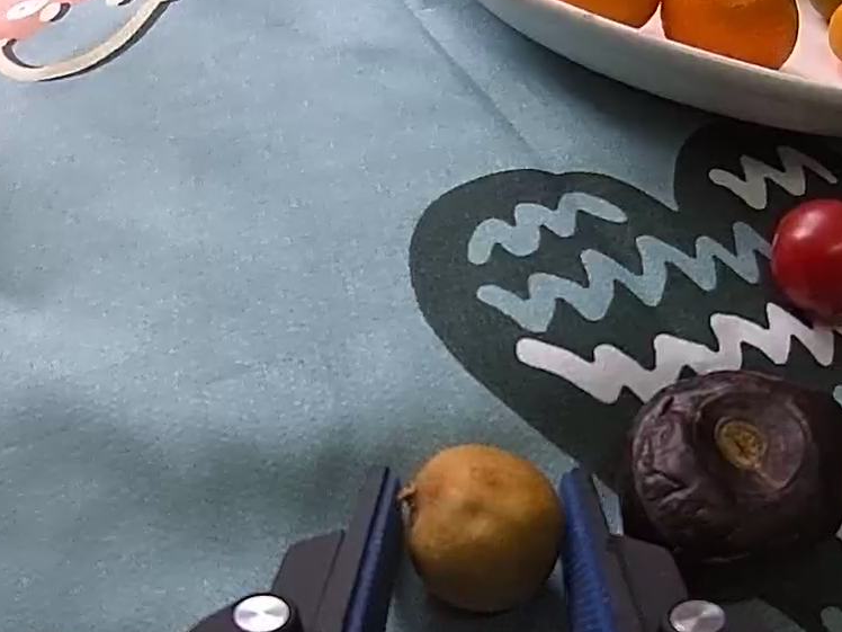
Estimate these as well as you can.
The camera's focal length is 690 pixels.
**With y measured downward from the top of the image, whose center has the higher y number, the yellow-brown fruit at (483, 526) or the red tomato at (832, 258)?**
the yellow-brown fruit

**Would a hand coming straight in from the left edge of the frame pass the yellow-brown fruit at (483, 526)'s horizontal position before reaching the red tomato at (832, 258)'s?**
yes

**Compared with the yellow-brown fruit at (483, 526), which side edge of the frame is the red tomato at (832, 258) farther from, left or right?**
left

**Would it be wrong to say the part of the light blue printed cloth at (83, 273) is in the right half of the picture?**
yes

